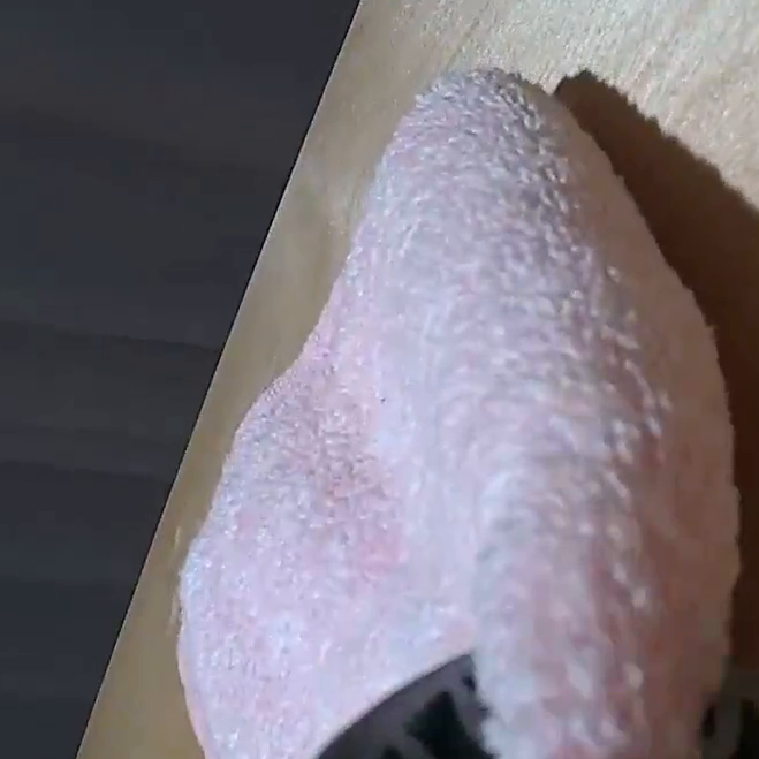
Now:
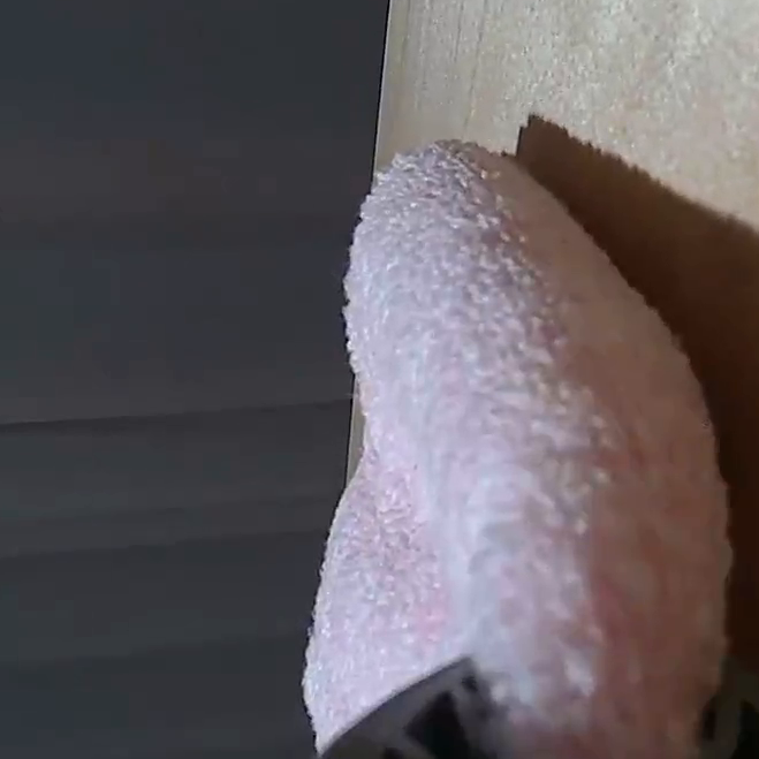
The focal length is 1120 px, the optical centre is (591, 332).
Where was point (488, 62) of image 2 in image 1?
out of view
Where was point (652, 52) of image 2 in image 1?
out of view
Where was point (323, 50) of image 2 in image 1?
out of view
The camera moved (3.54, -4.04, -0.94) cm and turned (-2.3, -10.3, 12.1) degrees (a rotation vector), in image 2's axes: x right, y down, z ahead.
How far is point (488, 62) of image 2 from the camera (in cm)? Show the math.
In image 1: out of view, so can't triangulate
Estimated depth ≈ 23.4 cm
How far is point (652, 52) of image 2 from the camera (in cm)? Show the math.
In image 1: out of view, so can't triangulate
Estimated depth ≈ 16.7 cm
